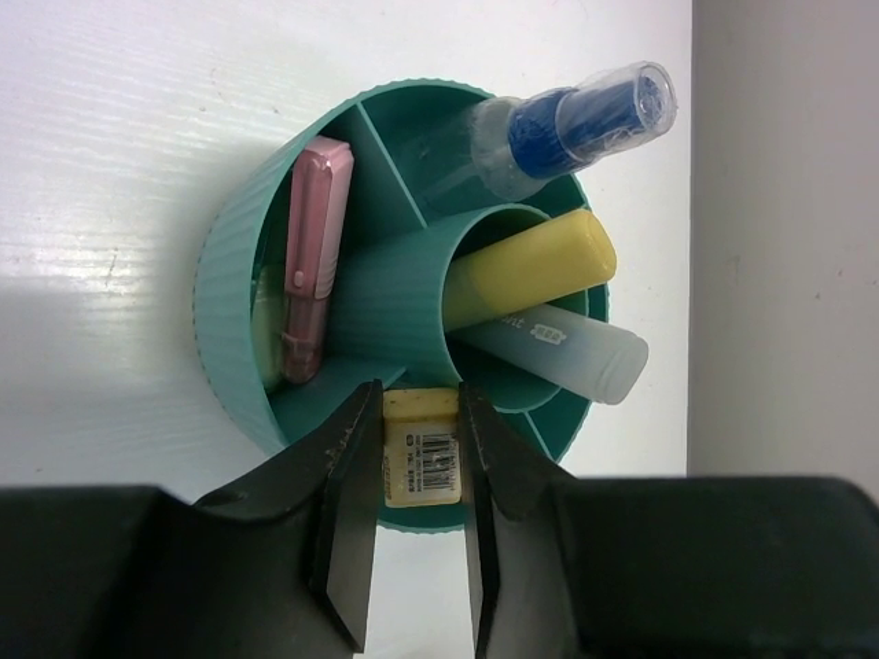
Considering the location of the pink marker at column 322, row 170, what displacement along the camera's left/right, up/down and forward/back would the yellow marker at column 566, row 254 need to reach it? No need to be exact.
71 millimetres left, 25 millimetres up, 2 millimetres forward
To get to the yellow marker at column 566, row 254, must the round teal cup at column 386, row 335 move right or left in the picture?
Right
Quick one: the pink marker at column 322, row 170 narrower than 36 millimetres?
Yep
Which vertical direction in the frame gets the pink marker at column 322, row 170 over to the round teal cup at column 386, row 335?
Down
